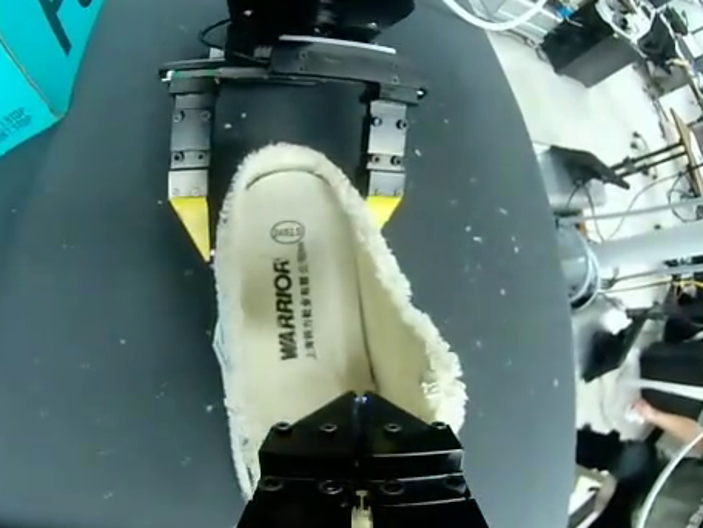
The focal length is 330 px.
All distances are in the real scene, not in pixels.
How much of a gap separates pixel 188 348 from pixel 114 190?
0.111 metres

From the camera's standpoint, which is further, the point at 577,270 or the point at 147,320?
the point at 577,270

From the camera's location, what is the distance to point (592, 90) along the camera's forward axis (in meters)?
1.728

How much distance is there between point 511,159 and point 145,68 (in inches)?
12.37

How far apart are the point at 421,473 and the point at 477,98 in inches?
11.77

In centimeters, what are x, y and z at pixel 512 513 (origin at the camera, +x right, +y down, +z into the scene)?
(15.2, 23.4, 21.3)

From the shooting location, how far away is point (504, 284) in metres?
0.235

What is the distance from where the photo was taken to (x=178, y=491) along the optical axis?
0.147 metres

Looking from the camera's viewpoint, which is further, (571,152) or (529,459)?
(571,152)

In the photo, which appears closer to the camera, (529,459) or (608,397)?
(529,459)

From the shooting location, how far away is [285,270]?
0.163m

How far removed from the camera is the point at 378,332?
0.154 metres

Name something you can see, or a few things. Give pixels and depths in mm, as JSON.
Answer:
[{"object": "insole", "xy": [296, 308], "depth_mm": 163}]

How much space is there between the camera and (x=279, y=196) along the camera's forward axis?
0.160m

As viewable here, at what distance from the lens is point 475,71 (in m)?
0.268

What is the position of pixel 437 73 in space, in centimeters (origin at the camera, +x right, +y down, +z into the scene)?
(7.5, -17.2, 25.0)

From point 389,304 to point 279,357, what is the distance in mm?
62

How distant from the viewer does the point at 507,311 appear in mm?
232
